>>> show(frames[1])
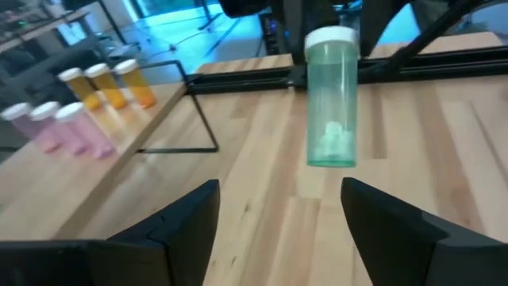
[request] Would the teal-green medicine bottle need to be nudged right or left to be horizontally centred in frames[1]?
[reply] left
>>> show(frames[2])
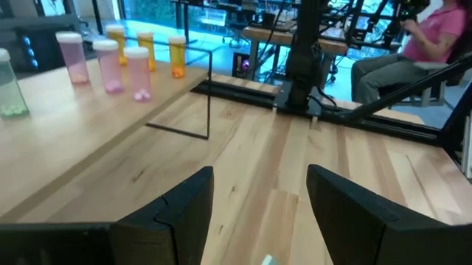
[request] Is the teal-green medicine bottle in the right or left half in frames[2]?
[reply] left
